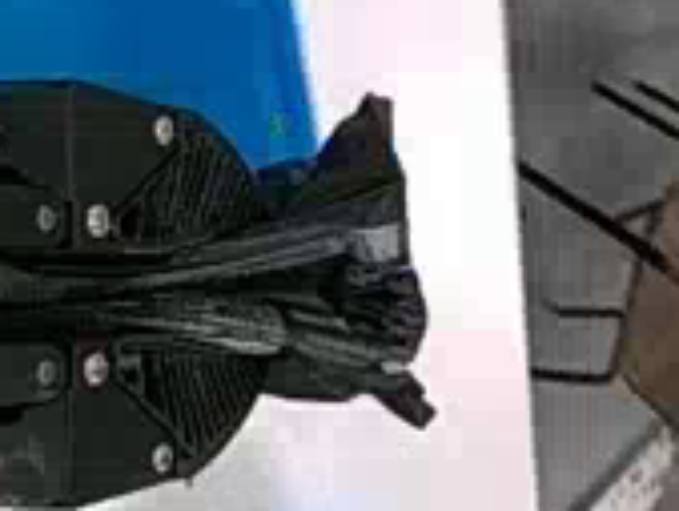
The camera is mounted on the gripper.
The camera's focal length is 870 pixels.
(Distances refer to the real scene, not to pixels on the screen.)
Euclidean the point at <608, 146>–the point at <460, 90>: 1.66 m
Euclidean the point at <560, 311>–the point at <596, 223>: 0.72 m
Euclidean the point at <235, 110>–the point at <672, 74>: 2.05 m
depth reading for the point at <596, 54>: 1.87 m
depth of the point at <608, 146>: 2.02 m
